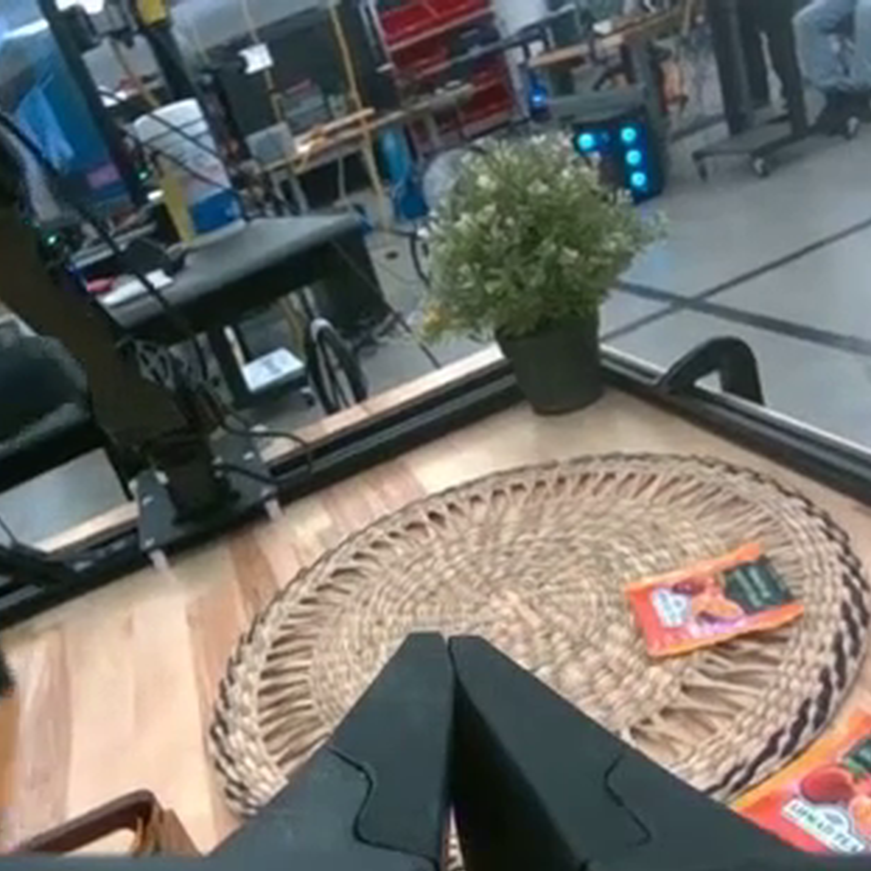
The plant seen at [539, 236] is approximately 18 centimetres in width.
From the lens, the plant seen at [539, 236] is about 67 centimetres away.
